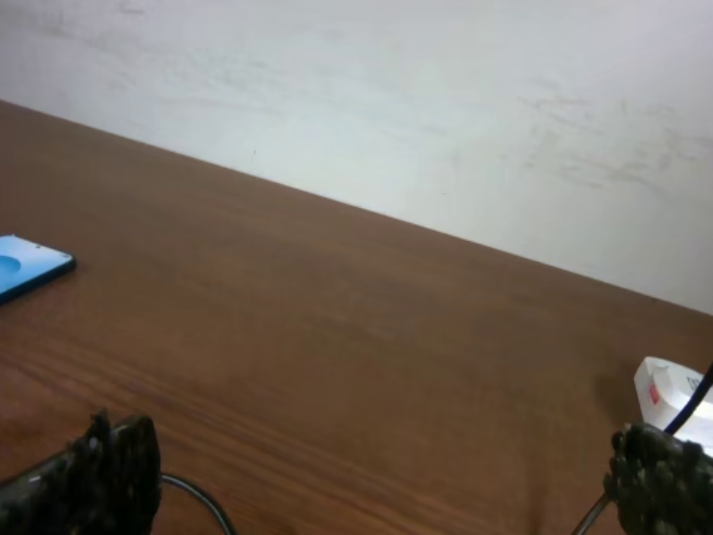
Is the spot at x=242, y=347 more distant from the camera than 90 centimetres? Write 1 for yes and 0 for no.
0
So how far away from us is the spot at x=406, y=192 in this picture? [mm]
roughly 626 millimetres
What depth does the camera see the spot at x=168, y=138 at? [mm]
roughly 708 millimetres
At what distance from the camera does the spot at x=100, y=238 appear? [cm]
roughly 47.9 centimetres
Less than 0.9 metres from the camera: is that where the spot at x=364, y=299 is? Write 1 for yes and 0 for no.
1
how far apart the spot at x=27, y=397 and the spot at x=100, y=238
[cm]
roughly 20.8 centimetres
